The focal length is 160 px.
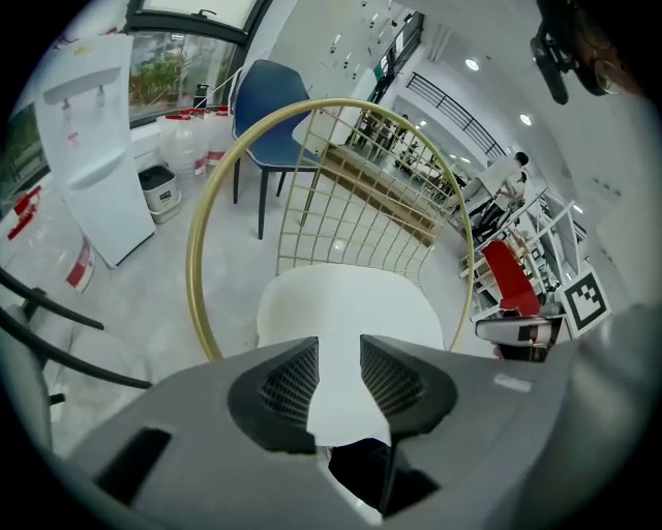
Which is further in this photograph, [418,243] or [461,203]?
[418,243]

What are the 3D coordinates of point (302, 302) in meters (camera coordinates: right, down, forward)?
(-0.049, 0.060, 0.228)

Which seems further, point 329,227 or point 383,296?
point 329,227

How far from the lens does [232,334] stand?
508mm

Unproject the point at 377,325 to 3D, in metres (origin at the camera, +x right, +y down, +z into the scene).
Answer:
(0.078, 0.117, 0.277)

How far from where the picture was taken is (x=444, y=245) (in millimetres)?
2305

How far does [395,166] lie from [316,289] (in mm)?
3857

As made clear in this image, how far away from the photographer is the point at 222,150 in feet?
2.37

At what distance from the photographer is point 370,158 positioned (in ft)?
7.54

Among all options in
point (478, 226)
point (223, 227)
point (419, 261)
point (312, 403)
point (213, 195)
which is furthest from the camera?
point (478, 226)

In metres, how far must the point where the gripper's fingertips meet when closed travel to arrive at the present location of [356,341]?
0.15

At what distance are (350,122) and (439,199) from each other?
2816mm

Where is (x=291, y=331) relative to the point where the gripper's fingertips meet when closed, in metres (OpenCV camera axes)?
(-0.066, 0.037, 0.082)

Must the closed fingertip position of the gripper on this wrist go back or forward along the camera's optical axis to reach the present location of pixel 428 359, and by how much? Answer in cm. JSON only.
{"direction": "back", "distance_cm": 5.3}

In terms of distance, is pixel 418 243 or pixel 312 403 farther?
pixel 418 243

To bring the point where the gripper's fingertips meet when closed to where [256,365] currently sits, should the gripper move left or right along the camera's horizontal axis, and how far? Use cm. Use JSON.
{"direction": "left", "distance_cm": 4.2}

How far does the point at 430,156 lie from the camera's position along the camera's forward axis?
4.13 metres

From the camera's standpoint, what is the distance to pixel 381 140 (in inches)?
94.71

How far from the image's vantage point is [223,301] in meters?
0.56

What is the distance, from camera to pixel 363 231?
1337 millimetres

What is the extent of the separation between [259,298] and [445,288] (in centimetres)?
177.7

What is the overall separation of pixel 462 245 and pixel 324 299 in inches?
117.85

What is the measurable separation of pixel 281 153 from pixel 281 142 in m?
0.18

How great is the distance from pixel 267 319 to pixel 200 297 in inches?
3.79

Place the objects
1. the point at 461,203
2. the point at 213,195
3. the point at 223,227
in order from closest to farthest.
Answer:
the point at 213,195, the point at 461,203, the point at 223,227

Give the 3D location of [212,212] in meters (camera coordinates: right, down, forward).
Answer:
(-0.710, -0.293, 0.749)

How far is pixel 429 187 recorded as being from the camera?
3.36 metres
